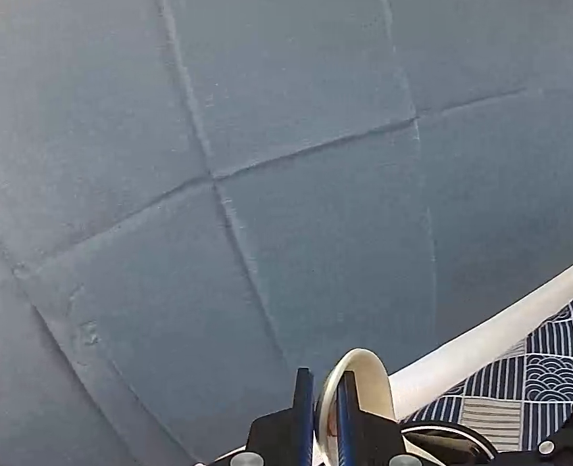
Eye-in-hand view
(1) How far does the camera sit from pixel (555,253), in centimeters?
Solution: 55.5
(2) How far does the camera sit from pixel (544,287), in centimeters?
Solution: 56.9
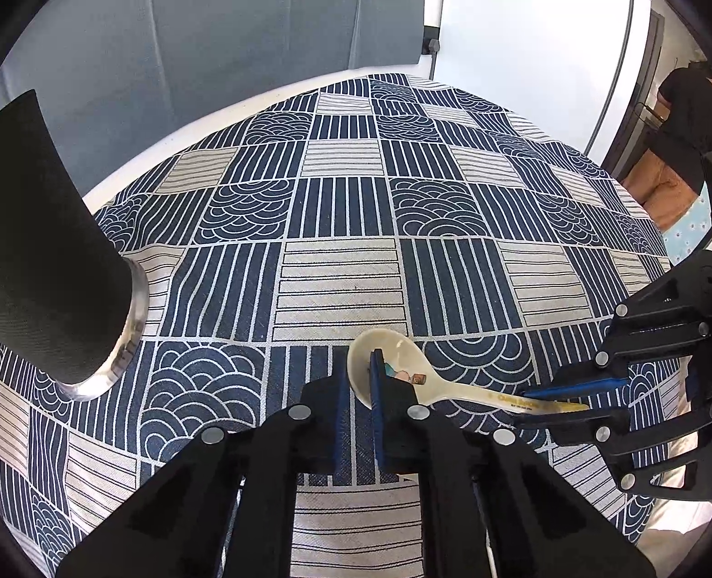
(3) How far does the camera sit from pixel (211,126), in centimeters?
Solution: 29.6
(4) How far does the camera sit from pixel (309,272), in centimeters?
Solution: 16.9
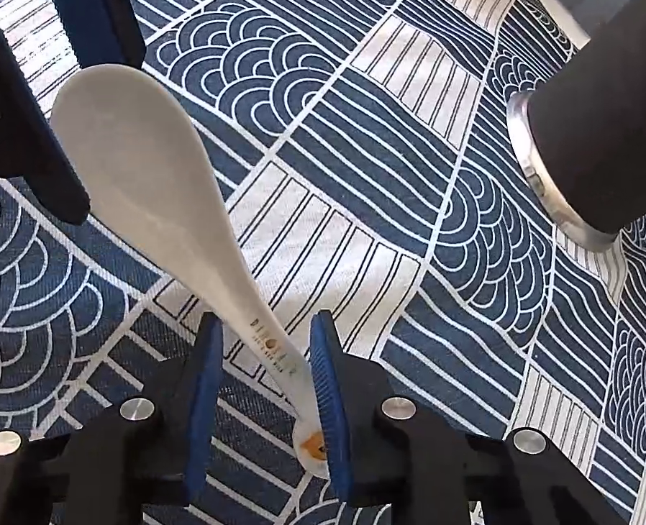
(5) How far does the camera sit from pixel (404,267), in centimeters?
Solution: 17.1
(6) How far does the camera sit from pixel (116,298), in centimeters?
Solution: 12.3
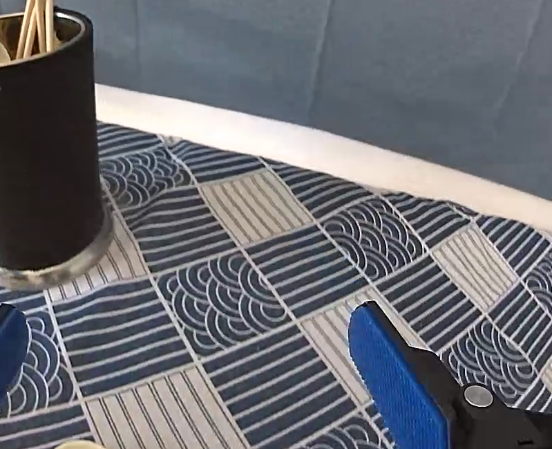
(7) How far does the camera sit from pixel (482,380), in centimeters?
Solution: 27.8
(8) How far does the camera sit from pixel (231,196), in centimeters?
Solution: 37.1
